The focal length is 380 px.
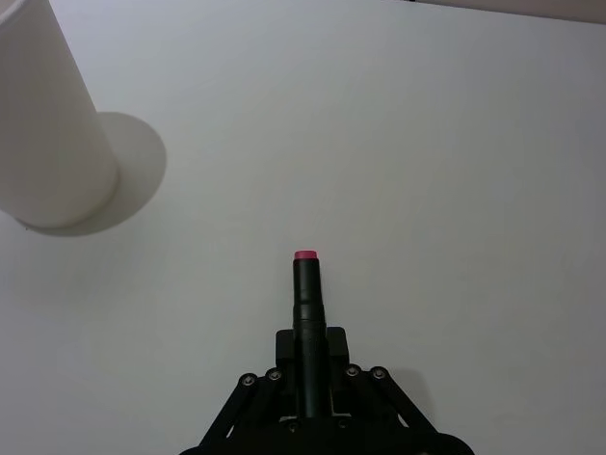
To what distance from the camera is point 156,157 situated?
0.224 metres

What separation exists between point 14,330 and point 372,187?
19.9 cm

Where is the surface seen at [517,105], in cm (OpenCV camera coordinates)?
(15.0, -8.5, 26.1)

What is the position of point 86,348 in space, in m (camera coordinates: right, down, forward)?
(-0.104, 0.058, 0.180)

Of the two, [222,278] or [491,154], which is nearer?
[222,278]

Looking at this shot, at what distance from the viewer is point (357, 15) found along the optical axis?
28.4cm

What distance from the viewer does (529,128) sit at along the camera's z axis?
0.832 feet

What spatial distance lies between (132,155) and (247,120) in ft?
0.235

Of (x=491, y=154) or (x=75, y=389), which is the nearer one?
(x=75, y=389)

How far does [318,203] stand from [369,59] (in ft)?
0.401

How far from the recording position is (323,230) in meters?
0.213

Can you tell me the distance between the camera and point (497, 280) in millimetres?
208

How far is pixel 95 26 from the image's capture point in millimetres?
261

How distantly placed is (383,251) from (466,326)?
2.27 inches

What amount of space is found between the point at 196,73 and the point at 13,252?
0.493ft

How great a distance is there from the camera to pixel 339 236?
212 millimetres

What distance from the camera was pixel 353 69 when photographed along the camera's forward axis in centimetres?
26.2

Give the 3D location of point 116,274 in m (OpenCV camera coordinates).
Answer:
(-0.096, 0.024, 0.195)

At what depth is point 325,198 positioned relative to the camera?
0.221 meters

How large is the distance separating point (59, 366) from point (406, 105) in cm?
24.7

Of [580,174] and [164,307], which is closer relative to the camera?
[164,307]
